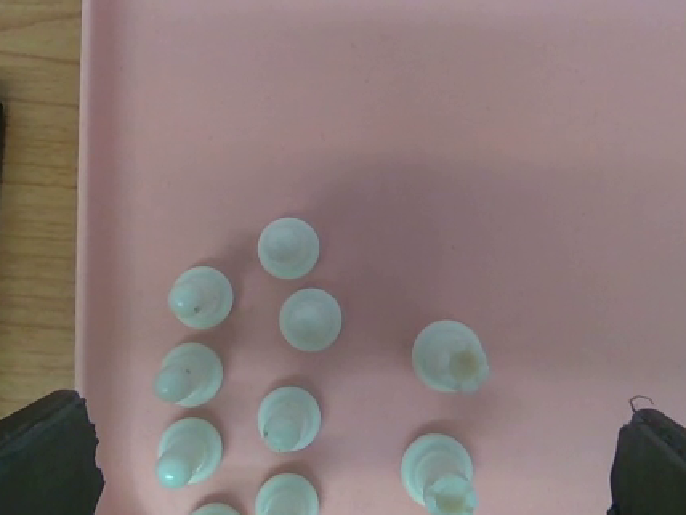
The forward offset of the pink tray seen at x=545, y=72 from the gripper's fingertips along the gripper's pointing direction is 10.1 cm.
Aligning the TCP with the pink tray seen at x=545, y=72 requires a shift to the right.
